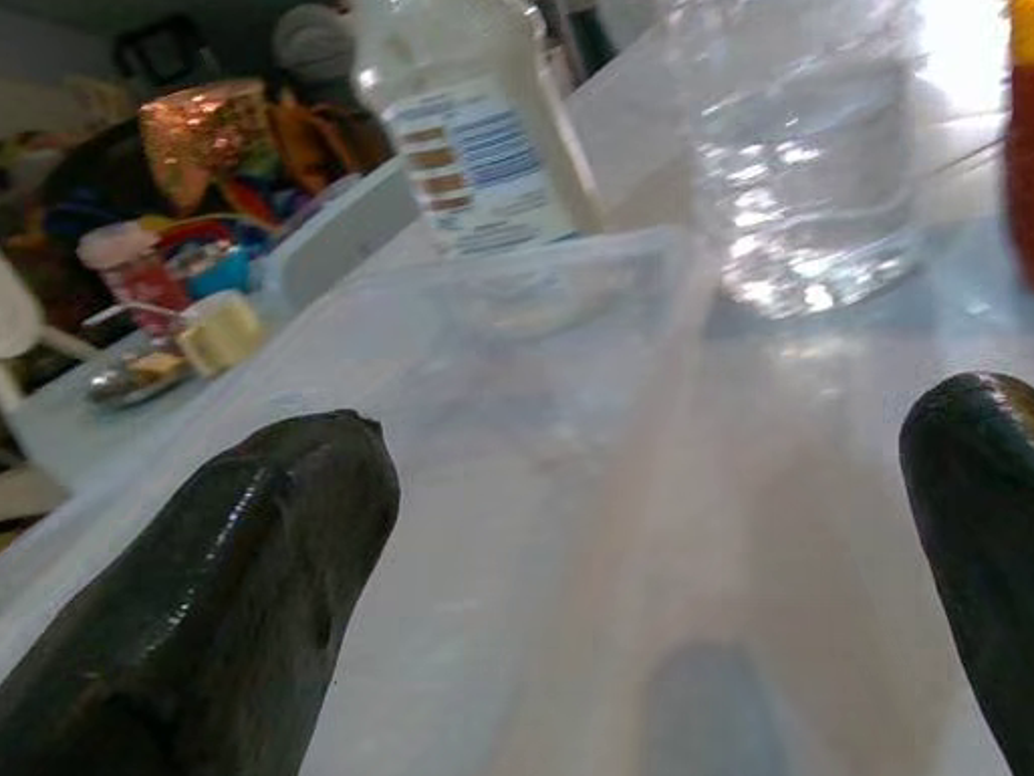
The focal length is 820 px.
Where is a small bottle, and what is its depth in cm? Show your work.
Position in the image: (452, 97)
Edge pixels: (362, 101), (543, 44)
Apparent size = sqrt((543 - 362)^2 + (101 - 44)^2) = 190 px
Real size ≈ 5.7 cm
Distance from the camera = focal length * real size / apparent size = 820 * 5.7 / 190 = 24.6 cm
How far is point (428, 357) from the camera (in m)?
0.29
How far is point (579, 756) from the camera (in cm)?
14.3
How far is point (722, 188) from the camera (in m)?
0.22
